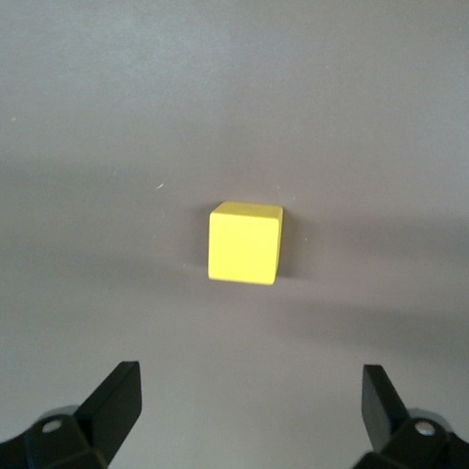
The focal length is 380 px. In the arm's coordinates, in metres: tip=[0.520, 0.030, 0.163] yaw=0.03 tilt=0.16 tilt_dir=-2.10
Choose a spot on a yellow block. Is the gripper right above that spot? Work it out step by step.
Yellow block: at (245, 230)
Going straight down, the gripper lands at: (277, 276)
Offset right in the picture ≈ -0.022 m
Offset up in the picture ≈ 0.036 m
Picture right, in the arm's axes = (cos(yaw), sin(yaw)) = (cos(0.03), sin(0.03)) = (1.000, 0.030)
Picture up, in the arm's axes = (-sin(yaw), cos(yaw)) = (-0.030, 1.000)
Move = offset right × picture right + offset up × picture up = -0.022 × (1.000, 0.030) + 0.036 × (-0.030, 1.000) = (-0.023, 0.035) m
Target = tip + move = (0.520, 0.030) + (-0.023, 0.035) = (0.497, 0.065) m
Length of the move = √((-0.023)² + 0.035²) = 0.042 m
Lined up (within 0.02 m)? 0.042 ≥ 0.02, so no
